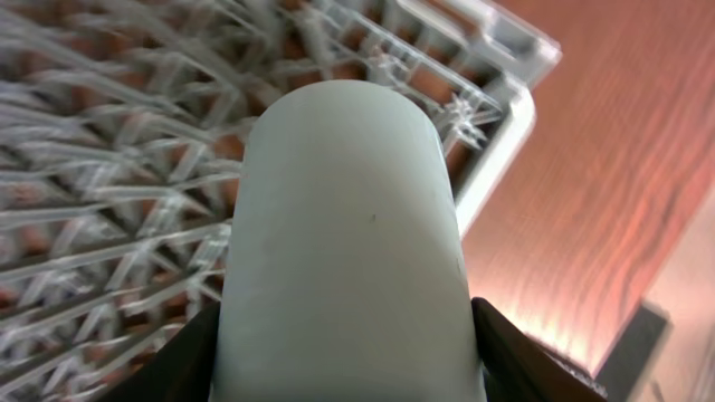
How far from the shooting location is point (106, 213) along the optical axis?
0.30m

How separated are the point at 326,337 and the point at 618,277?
1.116 feet

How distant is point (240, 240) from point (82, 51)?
1.030 ft

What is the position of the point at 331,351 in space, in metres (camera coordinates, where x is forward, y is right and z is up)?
(0.064, -0.004, -0.027)

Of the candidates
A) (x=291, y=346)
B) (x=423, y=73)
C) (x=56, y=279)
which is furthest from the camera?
(x=56, y=279)

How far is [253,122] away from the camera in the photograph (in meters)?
0.29

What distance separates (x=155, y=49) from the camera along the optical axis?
0.29 meters

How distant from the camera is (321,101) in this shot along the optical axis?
0.10m

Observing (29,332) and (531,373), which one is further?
(29,332)

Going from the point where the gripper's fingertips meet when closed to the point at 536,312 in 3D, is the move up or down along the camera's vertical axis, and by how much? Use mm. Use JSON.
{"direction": "down", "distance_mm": 63}

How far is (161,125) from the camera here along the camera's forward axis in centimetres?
29.6

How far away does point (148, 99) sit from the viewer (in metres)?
0.29

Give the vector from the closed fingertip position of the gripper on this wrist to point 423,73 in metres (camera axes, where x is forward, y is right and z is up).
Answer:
(0.187, 0.055, 0.133)

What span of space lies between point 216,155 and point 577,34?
1.050 ft

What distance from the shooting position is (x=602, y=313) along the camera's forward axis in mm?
310

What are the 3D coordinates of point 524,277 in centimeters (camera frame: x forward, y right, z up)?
(31.0, 14.7, -6.7)

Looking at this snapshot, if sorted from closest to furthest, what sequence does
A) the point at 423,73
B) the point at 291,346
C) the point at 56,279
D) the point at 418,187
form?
1. the point at 291,346
2. the point at 418,187
3. the point at 423,73
4. the point at 56,279

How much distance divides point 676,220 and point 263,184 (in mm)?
372

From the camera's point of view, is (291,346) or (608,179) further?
(608,179)

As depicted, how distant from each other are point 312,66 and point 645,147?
290 millimetres

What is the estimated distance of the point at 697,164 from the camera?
0.31 meters

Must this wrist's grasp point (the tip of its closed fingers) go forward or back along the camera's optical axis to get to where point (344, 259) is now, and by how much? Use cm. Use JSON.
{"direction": "back", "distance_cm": 2.2}

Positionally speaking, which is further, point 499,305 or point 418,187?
point 499,305

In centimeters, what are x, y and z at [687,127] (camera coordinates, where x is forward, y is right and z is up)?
(30.7, 28.5, 6.1)

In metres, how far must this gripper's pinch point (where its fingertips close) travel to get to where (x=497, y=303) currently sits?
0.26

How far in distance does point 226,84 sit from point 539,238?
0.956 feet

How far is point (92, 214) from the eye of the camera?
0.30 metres
